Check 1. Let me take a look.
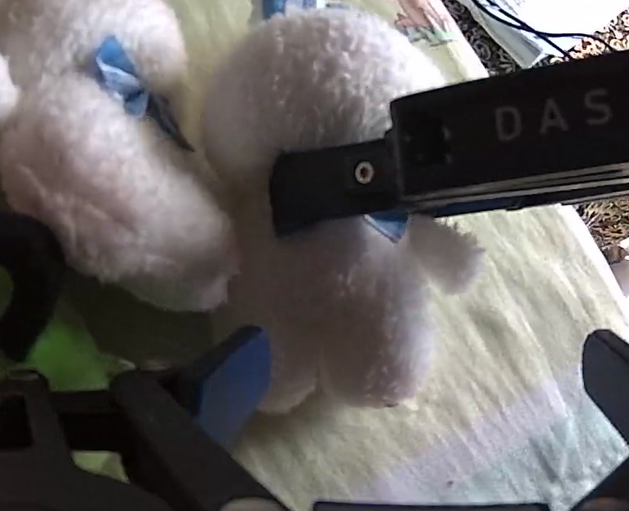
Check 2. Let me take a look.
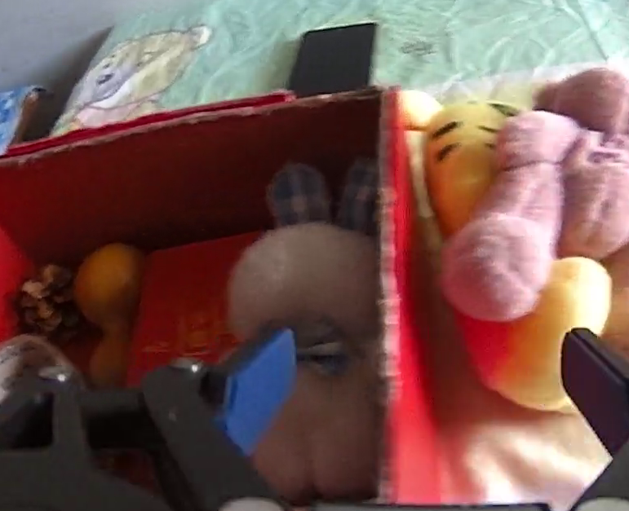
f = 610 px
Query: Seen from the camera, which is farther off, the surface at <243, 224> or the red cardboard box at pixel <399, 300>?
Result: surface at <243, 224>
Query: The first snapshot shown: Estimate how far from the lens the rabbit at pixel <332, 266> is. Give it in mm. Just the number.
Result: 161
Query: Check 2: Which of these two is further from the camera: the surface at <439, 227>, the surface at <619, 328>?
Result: surface at <439, 227>
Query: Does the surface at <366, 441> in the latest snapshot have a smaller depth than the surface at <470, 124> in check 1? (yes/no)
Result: No.
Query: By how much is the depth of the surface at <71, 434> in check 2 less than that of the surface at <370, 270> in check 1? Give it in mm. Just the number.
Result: 81
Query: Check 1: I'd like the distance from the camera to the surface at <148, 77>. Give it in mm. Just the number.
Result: 171
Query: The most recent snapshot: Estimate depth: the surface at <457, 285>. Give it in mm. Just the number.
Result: 212
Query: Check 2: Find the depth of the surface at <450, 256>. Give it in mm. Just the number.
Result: 217
